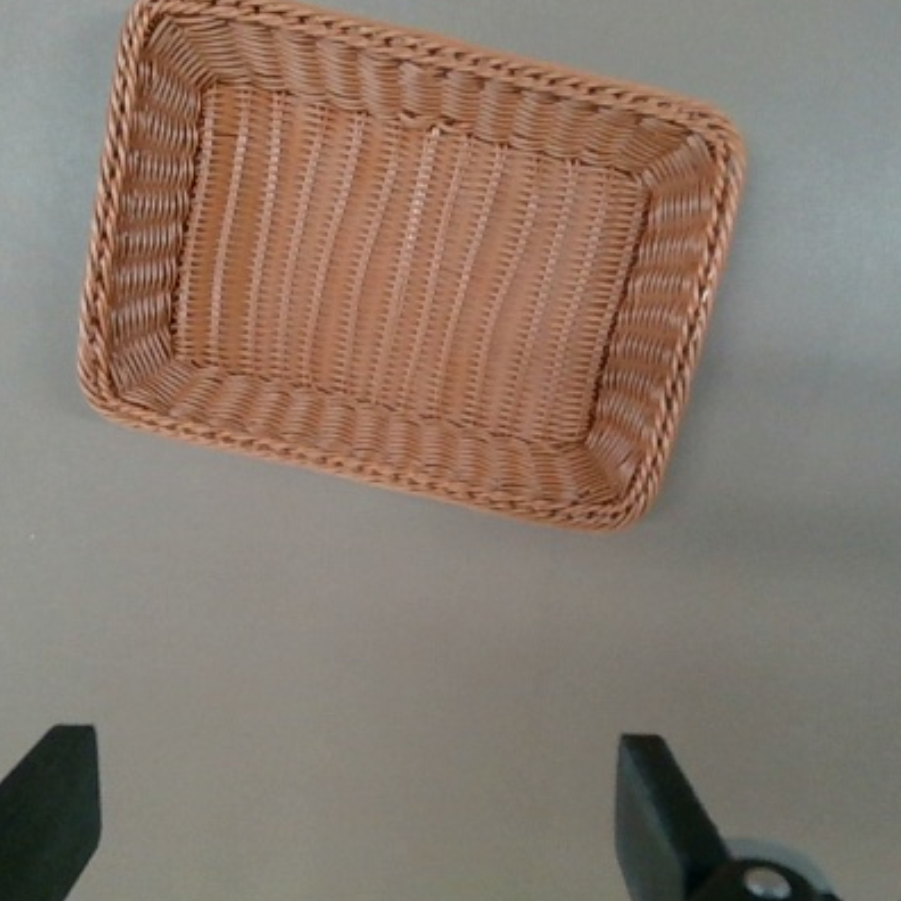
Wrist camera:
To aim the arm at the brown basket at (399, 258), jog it 0 mm to the right and 146 mm up.
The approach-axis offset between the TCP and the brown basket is 396 mm.
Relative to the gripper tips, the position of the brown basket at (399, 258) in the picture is higher.
